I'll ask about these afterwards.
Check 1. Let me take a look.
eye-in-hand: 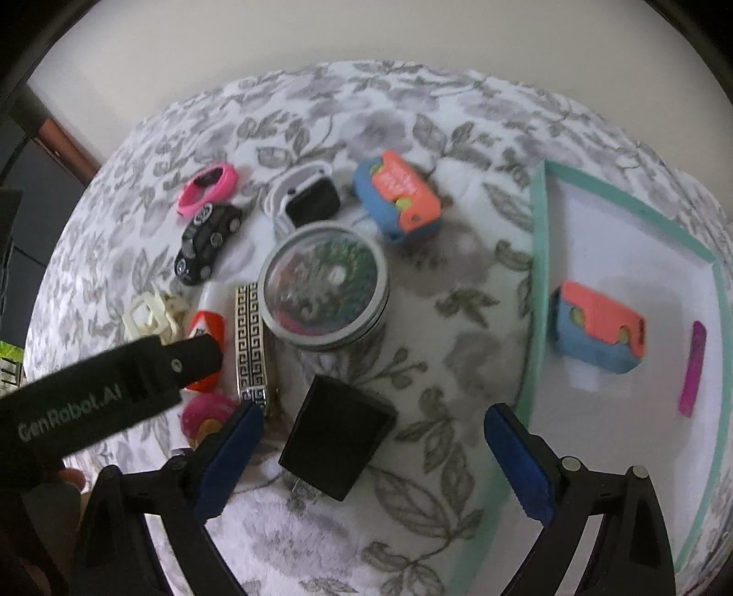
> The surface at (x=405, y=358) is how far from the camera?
Maybe 15.3 cm.
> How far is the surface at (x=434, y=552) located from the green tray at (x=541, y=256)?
Around 18.0 cm.
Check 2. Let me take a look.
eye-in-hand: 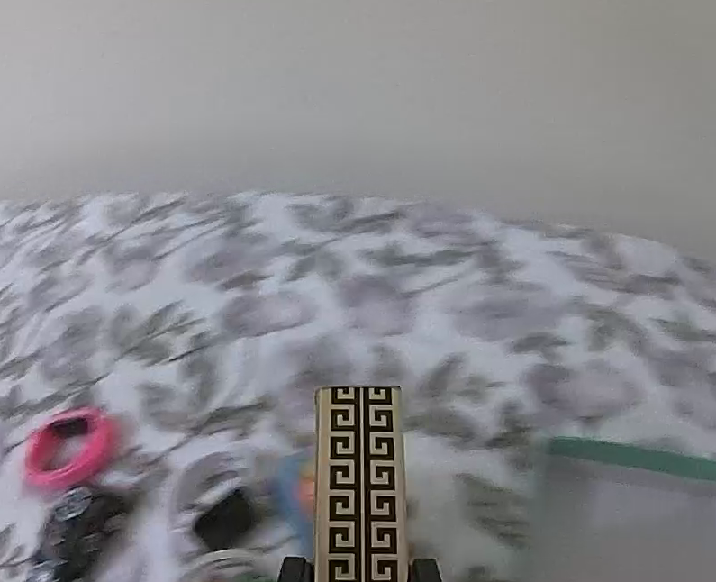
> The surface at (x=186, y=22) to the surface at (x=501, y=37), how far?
Straight line: 25.9 cm.
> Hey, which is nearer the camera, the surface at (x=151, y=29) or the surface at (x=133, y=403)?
The surface at (x=133, y=403) is closer to the camera.
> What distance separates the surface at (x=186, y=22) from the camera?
Roughly 43.3 cm.
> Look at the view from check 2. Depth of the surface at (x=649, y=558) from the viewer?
Roughly 22.1 cm.
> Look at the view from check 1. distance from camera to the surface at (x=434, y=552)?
Looks like 11.8 cm.
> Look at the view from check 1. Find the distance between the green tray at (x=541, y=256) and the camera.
Roughly 13.6 cm from the viewpoint.
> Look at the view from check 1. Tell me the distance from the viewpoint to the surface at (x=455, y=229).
Estimated at 17.1 cm.
